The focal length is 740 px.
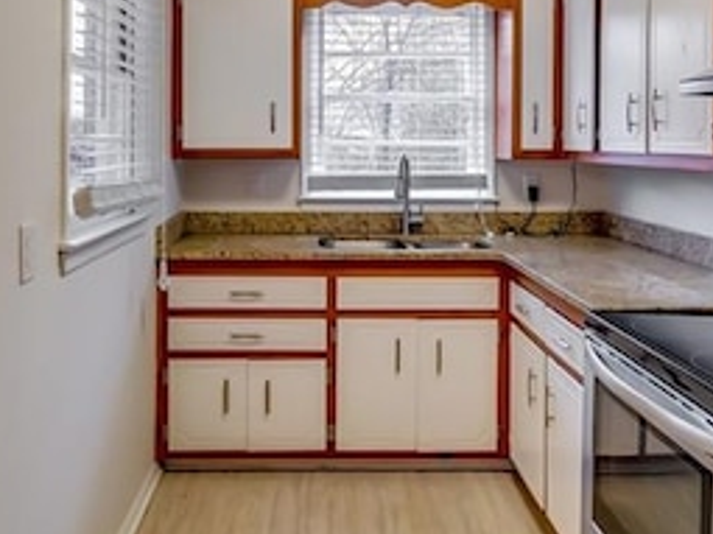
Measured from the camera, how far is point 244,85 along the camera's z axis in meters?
3.26

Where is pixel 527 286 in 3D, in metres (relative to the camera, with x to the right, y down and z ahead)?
(0.63, 0.05, 2.88)

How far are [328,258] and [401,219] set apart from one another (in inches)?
25.1

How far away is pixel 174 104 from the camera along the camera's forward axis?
3.24 m

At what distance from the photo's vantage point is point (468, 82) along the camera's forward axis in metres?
3.63

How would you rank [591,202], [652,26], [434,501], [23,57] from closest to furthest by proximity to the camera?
1. [23,57]
2. [652,26]
3. [434,501]
4. [591,202]

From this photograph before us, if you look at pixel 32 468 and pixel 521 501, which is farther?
pixel 521 501

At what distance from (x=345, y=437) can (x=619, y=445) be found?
1461 mm

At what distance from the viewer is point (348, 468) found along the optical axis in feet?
10.6

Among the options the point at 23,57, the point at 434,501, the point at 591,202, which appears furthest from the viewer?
the point at 591,202

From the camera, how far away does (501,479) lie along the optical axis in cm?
319

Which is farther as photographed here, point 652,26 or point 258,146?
point 258,146

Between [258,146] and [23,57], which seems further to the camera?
[258,146]

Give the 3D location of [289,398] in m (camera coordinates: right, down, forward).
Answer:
(-0.29, 0.51, 3.17)

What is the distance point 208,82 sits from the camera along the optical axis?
128 inches

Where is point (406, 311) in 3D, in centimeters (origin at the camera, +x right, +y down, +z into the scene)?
(20, 16, 313)

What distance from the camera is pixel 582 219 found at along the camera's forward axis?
3683 millimetres

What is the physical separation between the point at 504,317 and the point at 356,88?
1318 mm

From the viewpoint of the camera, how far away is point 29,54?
1557mm

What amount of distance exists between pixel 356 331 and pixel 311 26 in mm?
1486

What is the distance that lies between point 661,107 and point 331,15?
5.58 feet

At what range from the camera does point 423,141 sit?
3658 millimetres

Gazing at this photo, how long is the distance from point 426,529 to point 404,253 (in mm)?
1019
